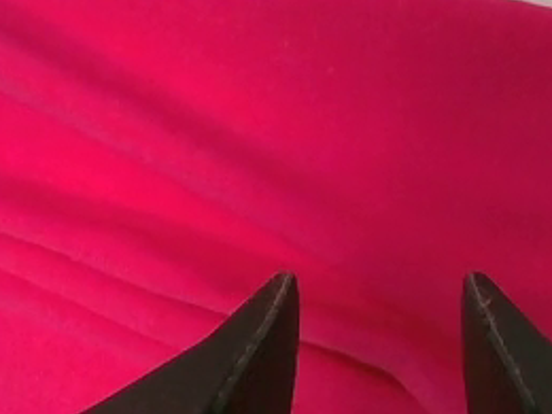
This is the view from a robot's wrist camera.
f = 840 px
Q1. what is distance of the point at column 64, row 77 to the camera
Measure in cm. Number only.
A1. 22

Q2. What's the camera's distance to the point at column 215, row 45, in cm? Number only.
A2. 20

Q3. How much is the distance from the point at column 525, row 49 to the point at column 349, row 291, in cm? Number only.
A3. 7

